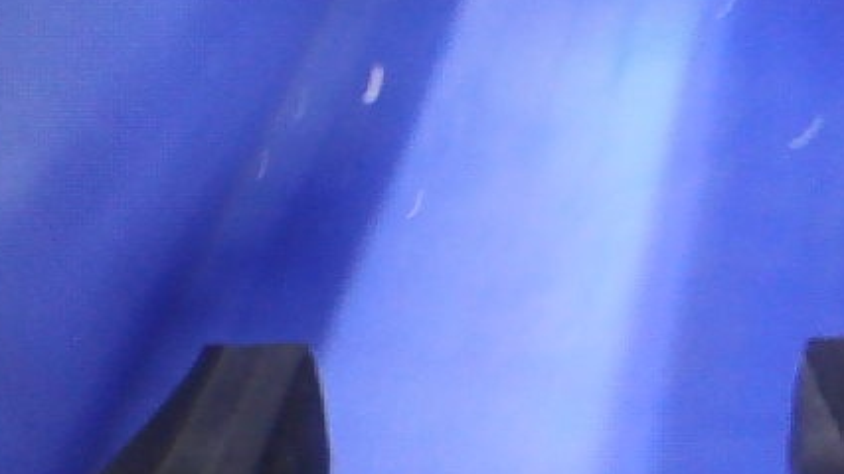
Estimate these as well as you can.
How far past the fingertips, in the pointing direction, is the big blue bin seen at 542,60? The big blue bin seen at 542,60 is 363 mm ahead.
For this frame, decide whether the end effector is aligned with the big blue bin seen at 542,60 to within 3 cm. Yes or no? No.
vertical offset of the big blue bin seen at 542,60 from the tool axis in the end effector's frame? In the gripper's own frame, the vertical correction needed to align with the big blue bin seen at 542,60 is 64 mm down.
